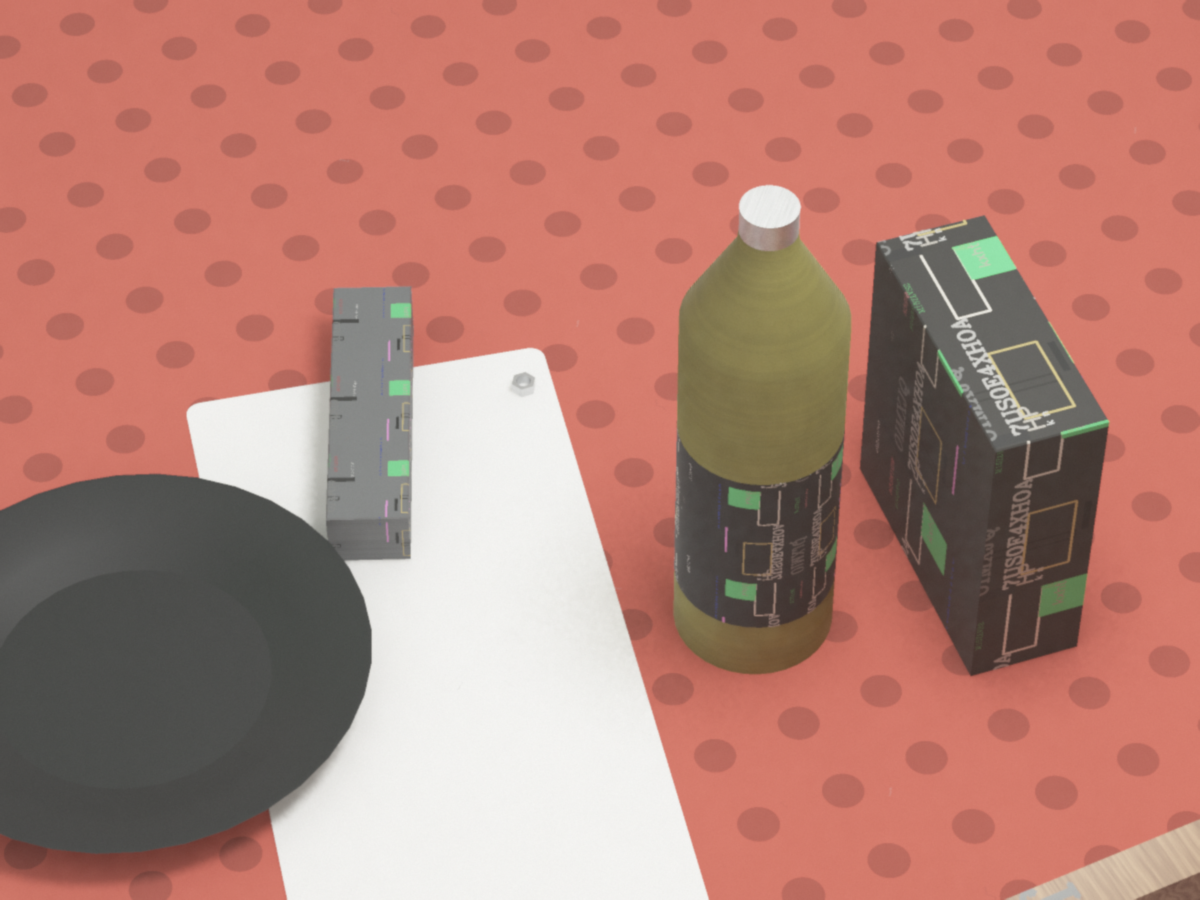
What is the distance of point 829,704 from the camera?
200.0 centimetres

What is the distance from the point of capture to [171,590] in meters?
2.05

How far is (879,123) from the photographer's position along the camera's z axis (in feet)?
7.58

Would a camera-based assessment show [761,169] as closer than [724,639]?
No

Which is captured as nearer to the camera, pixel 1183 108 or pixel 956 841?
pixel 956 841

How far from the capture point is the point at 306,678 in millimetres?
2000

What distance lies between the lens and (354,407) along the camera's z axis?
209.9cm

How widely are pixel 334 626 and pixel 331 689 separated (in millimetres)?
44

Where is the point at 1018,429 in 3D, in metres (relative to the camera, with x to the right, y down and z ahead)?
(0.214, -0.010, 1.887)

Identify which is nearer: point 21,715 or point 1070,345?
point 21,715

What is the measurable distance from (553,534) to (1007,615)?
0.27 metres

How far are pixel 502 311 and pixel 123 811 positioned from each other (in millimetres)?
424

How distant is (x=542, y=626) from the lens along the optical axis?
2037 millimetres

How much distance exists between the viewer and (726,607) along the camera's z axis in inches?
77.85

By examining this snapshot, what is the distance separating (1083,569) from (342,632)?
15.83 inches

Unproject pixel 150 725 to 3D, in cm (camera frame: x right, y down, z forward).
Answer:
(-24.2, 14.8, 198.6)

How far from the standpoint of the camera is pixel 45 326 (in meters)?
2.19
